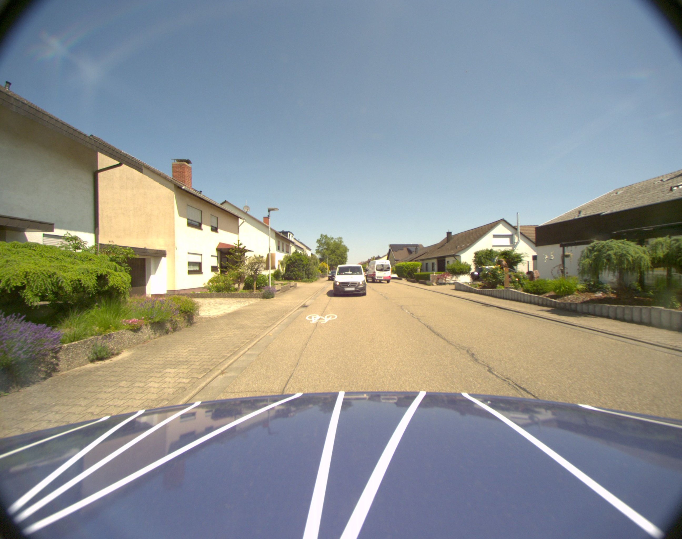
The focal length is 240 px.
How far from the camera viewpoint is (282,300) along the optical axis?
512 inches

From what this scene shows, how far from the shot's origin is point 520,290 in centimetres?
1263

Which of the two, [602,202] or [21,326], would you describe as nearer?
[21,326]

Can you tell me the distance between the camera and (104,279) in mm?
4748

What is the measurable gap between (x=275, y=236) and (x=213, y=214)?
14.7 meters

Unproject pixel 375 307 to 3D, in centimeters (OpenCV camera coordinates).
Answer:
(145, 150, 1033)

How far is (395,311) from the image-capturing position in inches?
360

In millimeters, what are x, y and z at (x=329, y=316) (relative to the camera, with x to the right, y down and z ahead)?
(-474, 1575, 8466)

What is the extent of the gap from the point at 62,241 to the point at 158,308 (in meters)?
6.06

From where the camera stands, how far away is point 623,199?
13.4m

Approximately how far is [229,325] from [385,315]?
5070 mm

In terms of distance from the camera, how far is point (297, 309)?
9934 mm

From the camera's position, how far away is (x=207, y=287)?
51.7ft

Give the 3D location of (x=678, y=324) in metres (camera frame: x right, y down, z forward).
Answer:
(7.95, 1.24, 5.66)

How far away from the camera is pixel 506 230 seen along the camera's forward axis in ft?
86.1

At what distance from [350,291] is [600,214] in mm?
13752

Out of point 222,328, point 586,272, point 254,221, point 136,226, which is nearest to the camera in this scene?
point 222,328

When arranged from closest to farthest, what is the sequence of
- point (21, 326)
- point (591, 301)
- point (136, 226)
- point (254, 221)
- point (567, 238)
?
point (21, 326), point (591, 301), point (136, 226), point (567, 238), point (254, 221)

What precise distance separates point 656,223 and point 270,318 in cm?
1564

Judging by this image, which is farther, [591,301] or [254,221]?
[254,221]

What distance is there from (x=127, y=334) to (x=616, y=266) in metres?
12.2

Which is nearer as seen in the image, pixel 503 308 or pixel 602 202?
pixel 503 308

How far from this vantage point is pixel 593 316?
7.60 m
